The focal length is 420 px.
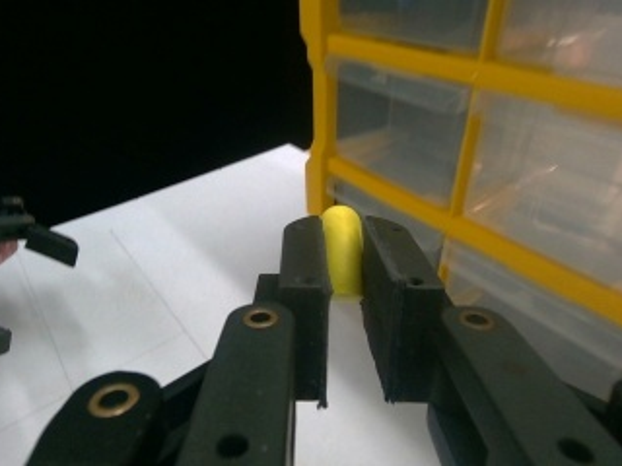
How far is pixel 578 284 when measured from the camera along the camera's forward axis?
219 millimetres

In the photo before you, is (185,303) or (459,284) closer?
(459,284)

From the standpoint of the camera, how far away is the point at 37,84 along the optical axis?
0.798m

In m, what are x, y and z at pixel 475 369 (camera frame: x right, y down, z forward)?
(0.023, 0.019, 0.060)

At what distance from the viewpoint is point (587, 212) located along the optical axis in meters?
0.207

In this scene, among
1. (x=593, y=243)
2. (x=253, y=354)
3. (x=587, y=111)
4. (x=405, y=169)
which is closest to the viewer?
(x=253, y=354)

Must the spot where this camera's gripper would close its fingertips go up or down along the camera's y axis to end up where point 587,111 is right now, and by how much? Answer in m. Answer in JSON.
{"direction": "up", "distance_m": 0.060}

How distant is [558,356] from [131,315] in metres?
0.329

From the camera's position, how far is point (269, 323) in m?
0.069

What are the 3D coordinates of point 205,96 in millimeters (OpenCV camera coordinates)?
(-253, -327, 1001)

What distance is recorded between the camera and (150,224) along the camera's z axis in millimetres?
487

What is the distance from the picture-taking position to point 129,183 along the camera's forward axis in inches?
38.48

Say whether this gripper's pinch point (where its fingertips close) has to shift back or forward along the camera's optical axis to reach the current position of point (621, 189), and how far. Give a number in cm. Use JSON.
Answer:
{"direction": "forward", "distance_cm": 7.8}

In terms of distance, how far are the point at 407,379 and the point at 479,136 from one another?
19.0 cm

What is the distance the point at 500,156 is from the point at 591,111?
5.1 cm

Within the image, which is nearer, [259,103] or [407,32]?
[407,32]

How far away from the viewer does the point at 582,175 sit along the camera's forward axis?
201 mm

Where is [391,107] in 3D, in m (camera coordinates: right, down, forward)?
(0.053, -0.083, 0.280)

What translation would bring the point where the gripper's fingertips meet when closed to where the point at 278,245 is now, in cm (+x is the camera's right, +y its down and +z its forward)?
(-4.1, 0.7, 33.7)

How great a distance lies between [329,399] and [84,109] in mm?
825

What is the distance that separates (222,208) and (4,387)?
0.901 ft

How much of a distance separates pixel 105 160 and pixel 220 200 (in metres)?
0.540

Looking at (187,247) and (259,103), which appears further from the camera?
(259,103)

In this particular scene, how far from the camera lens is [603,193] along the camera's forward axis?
198 mm

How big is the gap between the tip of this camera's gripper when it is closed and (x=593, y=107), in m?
0.148

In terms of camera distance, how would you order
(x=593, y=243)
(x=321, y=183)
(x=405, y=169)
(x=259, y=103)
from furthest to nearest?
(x=259, y=103), (x=321, y=183), (x=405, y=169), (x=593, y=243)

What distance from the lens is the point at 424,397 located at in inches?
3.23
